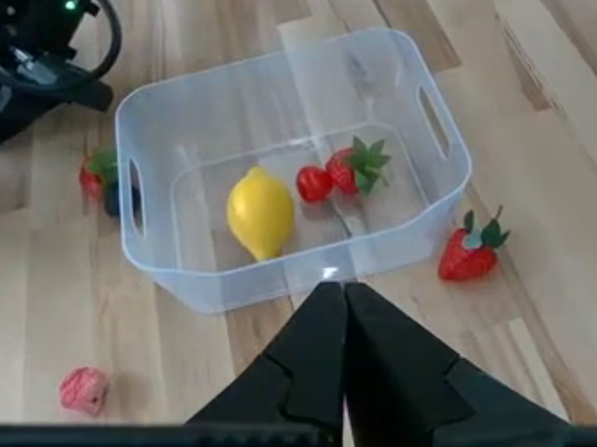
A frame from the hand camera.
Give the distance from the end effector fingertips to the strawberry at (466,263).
Around 25.2 cm

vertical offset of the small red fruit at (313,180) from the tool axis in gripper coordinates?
5.6 cm down

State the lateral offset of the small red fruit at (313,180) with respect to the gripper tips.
0.2 cm to the left

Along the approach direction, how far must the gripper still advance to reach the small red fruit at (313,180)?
Around 27.7 cm

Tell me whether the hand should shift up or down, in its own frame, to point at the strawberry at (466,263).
Down

